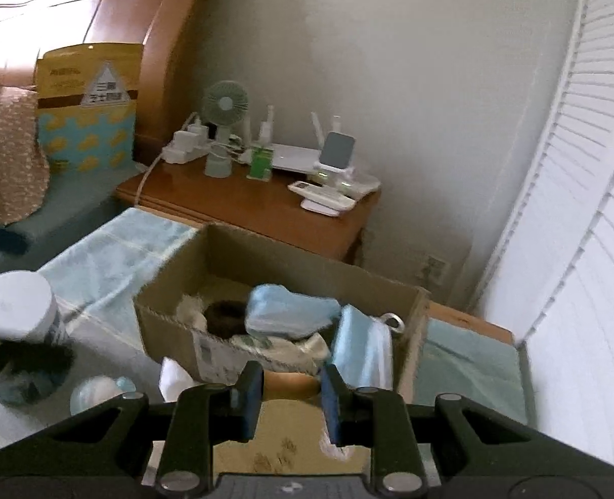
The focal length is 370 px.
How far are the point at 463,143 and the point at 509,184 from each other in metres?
0.148

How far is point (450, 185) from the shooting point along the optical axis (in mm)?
882

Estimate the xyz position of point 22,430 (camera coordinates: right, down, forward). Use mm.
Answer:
(-226, 137, 210)

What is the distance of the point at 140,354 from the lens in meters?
0.307

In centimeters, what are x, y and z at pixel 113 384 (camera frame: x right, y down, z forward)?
(-13.7, 9.3, 22.9)

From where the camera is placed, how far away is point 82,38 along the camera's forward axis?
2.782 ft

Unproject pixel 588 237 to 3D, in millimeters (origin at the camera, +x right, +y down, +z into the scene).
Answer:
(329, -23, 353)

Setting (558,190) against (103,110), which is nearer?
(558,190)

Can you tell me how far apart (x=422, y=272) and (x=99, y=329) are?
865mm

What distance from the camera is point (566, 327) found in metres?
0.344

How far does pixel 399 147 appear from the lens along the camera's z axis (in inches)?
34.94

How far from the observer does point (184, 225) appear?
500 mm

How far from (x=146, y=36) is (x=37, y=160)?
400mm

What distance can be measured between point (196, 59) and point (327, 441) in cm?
103.3

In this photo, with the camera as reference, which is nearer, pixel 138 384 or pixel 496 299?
pixel 138 384

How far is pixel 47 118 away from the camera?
663 millimetres

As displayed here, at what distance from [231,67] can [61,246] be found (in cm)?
62.9

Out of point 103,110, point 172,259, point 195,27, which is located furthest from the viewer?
point 195,27

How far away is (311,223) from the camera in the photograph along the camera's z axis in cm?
69.6

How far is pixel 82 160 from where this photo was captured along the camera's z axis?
0.756 metres

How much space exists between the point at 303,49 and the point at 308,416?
87.6cm

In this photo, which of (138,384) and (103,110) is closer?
(138,384)

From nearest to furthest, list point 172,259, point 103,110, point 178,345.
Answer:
point 178,345
point 172,259
point 103,110
